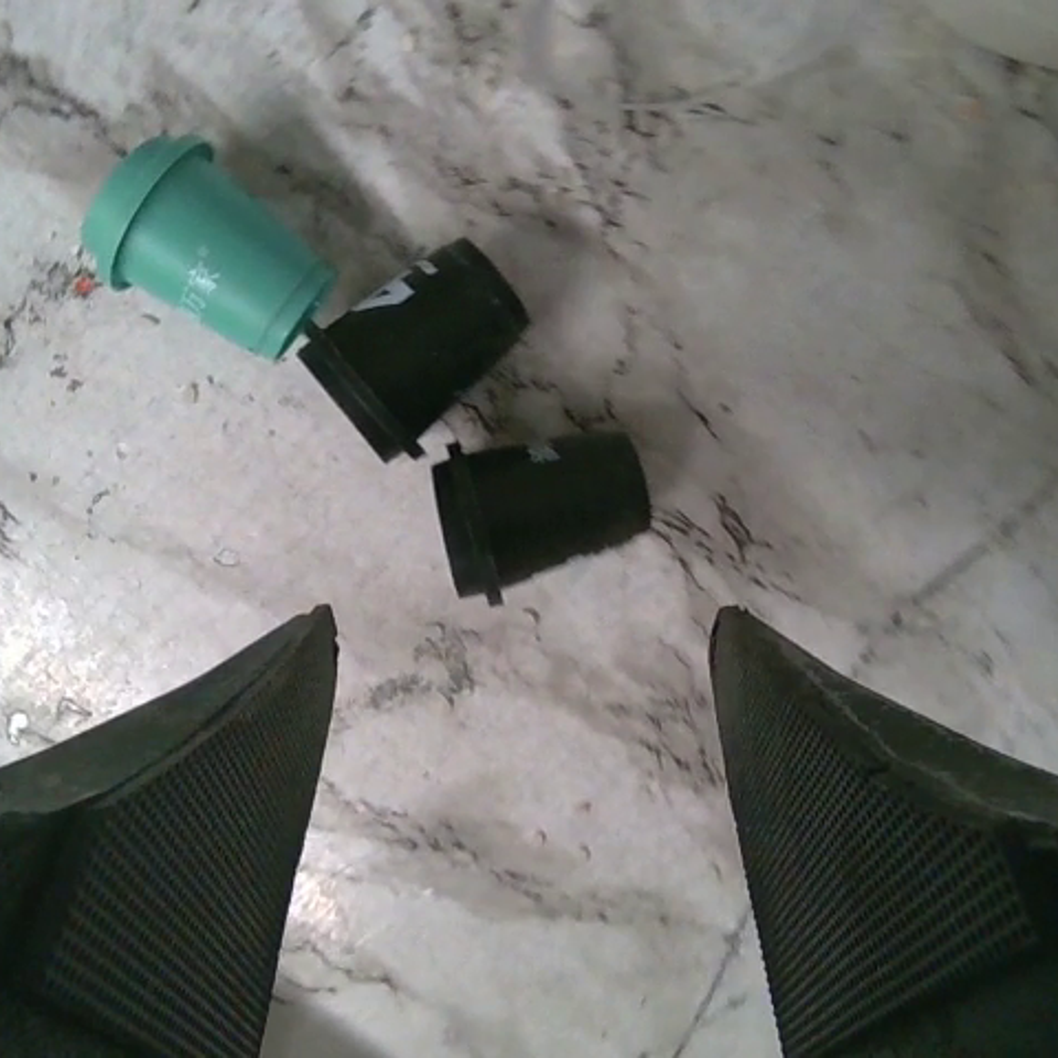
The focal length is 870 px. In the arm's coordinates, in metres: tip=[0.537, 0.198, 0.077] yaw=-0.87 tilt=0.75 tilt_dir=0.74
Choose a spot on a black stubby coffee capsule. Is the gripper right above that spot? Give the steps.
Black stubby coffee capsule: at (543, 505)
Going straight down, the gripper lands at: (516, 595)
Offset right in the picture ≈ 0.005 m
Offset up in the picture ≈ 0.020 m
Picture right, in the arm's axes = (cos(yaw), sin(yaw)) = (cos(-0.87), sin(-0.87)) = (0.645, -0.764)
Picture up, in the arm's axes = (-sin(yaw), cos(yaw)) = (0.764, 0.645)
Move = offset right · picture right + offset up · picture up = 0.005 · (0.645, -0.764) + 0.020 · (0.764, 0.645) = (0.019, 0.009) m
Target = tip + move = (0.537, 0.198) + (0.019, 0.009) = (0.556, 0.207) m
Length of the move = √(0.019² + 0.009²) = 0.021 m
Lined up (within 0.02 m)? 0.021 ≥ 0.02, so no
